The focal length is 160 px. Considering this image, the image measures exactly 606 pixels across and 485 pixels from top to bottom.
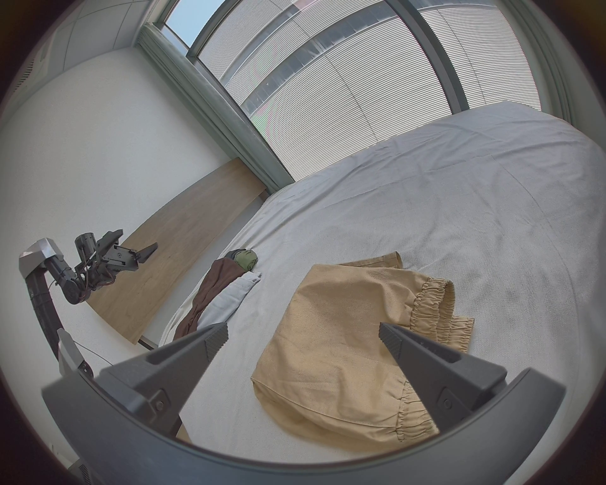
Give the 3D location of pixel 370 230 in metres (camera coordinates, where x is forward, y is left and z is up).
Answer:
(0.350, -0.153, 0.027)

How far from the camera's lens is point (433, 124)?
607 millimetres

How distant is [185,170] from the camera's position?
100.4 centimetres

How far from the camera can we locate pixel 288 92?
92.3 cm

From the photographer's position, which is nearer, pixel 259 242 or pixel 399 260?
pixel 399 260

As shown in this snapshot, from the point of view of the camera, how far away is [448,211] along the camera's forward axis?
242 mm

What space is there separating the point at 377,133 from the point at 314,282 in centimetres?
114.9

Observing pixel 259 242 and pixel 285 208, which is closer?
pixel 259 242

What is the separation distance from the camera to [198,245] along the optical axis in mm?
936

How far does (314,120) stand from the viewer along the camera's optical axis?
1014mm

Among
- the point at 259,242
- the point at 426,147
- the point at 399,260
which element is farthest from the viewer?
the point at 259,242

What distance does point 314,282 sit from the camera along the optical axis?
0.946ft

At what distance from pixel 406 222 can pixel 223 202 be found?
1.184 m

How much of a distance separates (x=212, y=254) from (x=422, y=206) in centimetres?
111.6

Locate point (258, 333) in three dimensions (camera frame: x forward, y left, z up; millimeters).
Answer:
(322, 94, -198)

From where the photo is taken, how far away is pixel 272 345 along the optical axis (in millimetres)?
223

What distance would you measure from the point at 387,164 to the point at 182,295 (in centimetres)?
121.7

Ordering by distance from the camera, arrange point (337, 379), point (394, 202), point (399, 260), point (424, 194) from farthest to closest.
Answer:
point (394, 202), point (424, 194), point (399, 260), point (337, 379)

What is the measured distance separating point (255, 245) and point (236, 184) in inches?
31.29

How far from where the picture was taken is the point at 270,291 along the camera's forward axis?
41.0cm

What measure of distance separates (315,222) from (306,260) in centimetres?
17.0

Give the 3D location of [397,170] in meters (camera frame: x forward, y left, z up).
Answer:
(0.467, -0.316, 0.239)

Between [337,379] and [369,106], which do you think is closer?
[337,379]
